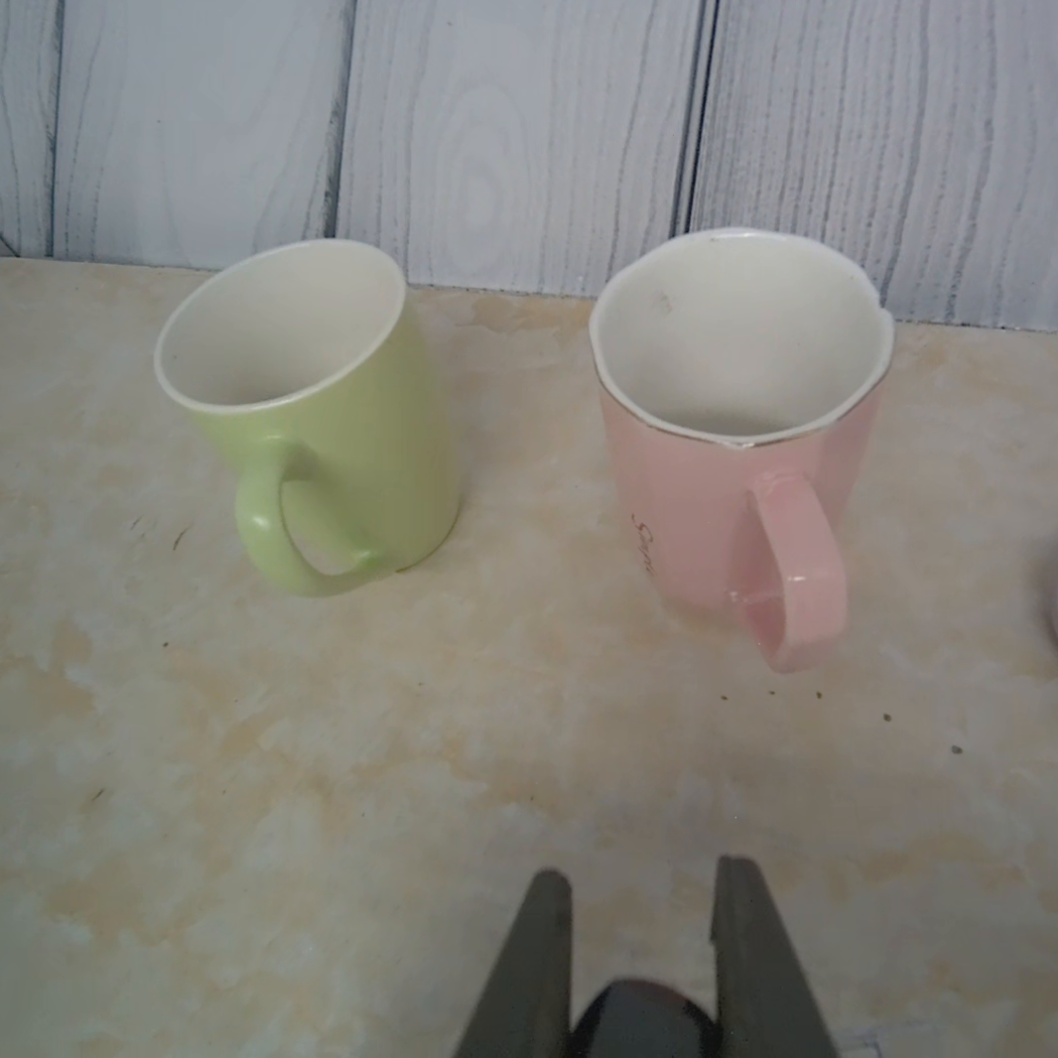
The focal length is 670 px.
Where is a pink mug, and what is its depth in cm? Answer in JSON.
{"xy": [746, 328], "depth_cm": 21.8}
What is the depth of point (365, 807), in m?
0.226
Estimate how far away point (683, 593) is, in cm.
22.7
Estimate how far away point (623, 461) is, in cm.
18.9
